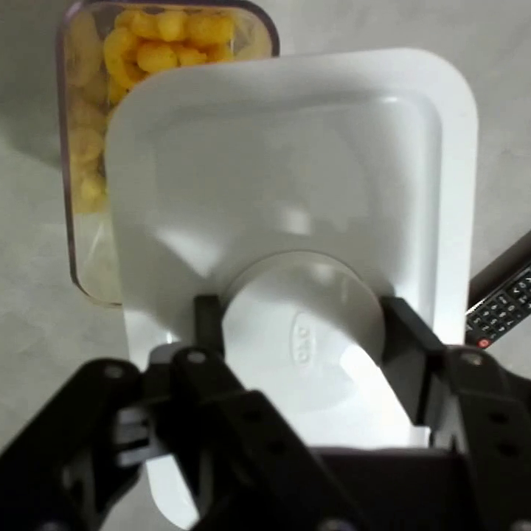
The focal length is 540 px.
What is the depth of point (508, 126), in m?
0.417
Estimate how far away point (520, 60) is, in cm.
39.6
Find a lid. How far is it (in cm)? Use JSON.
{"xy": [282, 155], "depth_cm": 16.4}
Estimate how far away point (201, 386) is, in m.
0.111
